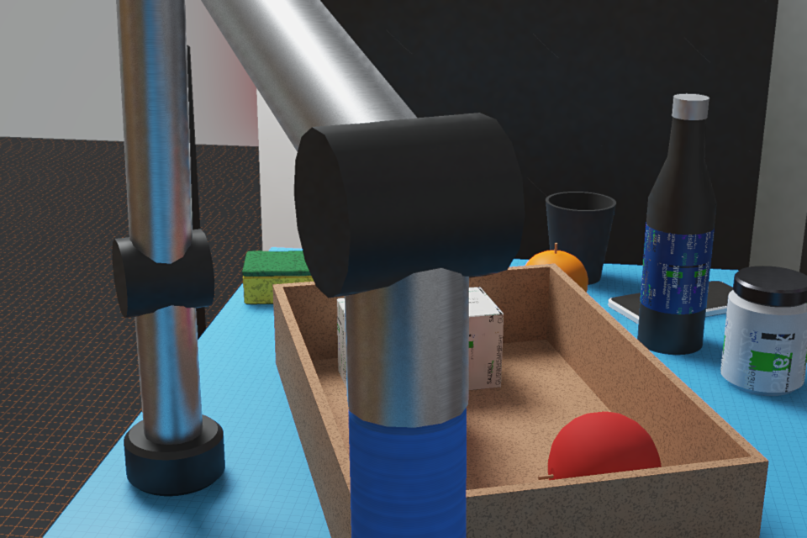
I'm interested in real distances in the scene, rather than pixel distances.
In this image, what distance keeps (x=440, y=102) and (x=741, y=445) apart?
2.725ft

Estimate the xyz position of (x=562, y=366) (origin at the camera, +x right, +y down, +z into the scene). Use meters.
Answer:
(0.141, 0.086, 1.023)

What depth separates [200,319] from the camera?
2.914 meters

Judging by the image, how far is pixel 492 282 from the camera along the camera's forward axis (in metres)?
1.049

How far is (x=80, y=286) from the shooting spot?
3853 millimetres

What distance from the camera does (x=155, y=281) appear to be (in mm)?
768

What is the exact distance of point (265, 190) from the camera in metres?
2.552

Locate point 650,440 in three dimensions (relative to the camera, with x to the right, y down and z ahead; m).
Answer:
(0.161, 0.112, 0.757)

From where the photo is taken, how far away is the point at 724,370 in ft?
3.268

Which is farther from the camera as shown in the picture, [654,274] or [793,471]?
[654,274]

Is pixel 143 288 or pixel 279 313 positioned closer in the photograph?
pixel 143 288

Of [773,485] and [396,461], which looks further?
[773,485]

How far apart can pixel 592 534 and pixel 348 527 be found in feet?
0.486

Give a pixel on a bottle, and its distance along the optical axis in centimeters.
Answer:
(678, 238), 102.0 centimeters

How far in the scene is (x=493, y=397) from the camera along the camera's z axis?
96.5cm

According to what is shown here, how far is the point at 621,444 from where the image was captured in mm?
741

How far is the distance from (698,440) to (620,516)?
0.117 meters

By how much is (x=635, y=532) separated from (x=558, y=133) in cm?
83.4

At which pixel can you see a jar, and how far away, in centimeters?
[766, 331], 95.3 centimeters
